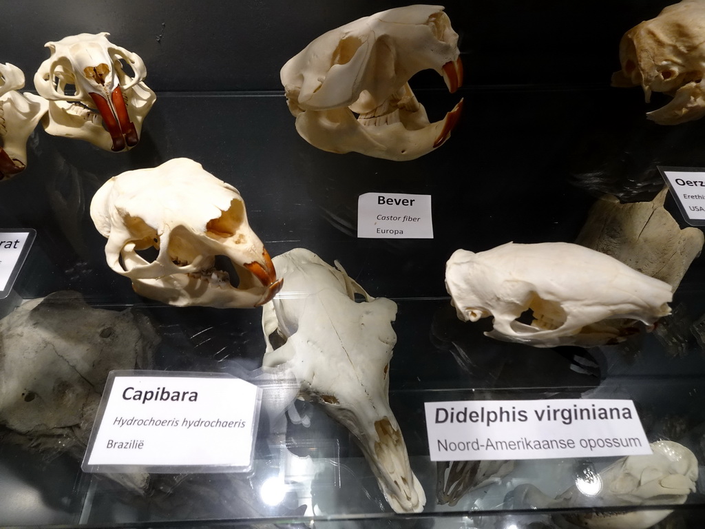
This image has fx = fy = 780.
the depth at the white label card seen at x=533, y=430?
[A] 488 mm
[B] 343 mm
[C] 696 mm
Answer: B
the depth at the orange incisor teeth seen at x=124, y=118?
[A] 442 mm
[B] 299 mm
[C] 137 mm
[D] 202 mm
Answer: A
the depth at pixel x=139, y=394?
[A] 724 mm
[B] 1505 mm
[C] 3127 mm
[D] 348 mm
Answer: D
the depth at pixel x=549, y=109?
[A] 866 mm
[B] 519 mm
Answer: B
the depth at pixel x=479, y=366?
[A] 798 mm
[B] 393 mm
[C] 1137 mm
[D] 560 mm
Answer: B
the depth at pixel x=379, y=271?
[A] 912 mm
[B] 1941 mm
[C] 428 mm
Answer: C
